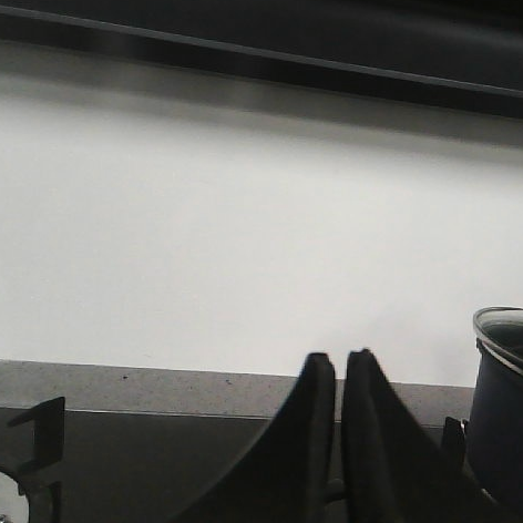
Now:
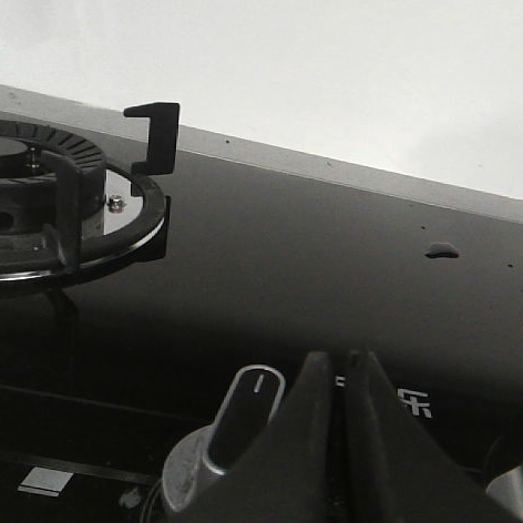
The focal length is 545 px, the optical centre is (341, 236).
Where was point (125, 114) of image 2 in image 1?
[10, 424]
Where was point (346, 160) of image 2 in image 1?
[245, 372]
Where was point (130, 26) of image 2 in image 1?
[18, 285]
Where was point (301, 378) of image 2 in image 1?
on the gripper
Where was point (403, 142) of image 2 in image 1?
[297, 348]
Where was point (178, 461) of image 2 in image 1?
out of view
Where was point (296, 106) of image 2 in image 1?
[191, 332]
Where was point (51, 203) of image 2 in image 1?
out of view
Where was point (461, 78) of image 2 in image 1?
[340, 287]
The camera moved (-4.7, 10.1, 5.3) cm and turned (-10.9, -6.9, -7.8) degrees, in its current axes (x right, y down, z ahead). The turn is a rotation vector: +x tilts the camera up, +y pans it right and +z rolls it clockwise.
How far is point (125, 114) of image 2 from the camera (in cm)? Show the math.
Same point in image 1: (10, 424)
Lens distortion: small
With the camera's turn undone = (10, 424) rotated by (10.9, 6.9, 7.8) degrees = (91, 269)
Shift in y = 269 - 114 = 155 px
Pixels from centre = 269 - 236 = 33 px
Depth = (focal length · move down - pixels from centre · move ahead) / shift = (545 · 10.1 - 33 · 5.3) / 155 = (5504.5 - 174.9) / 155 = 5329.6 / 155 = 34.4 cm
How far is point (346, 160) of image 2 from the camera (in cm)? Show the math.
Same point in image 1: (245, 372)
Lens distortion: small
With the camera's turn undone = (245, 372) rotated by (10.9, 6.9, 7.8) degrees = (303, 255)
Shift in y = 255 - 160 = 95 px
Pixels from centre = 255 - 236 = 19 px
Depth = (focal length · move down - pixels from centre · move ahead) / shift = (545 · 10.1 - 19 · 5.3) / 95 = (5504.5 - 100.7) / 95 = 5403.8 / 95 = 56.9 cm
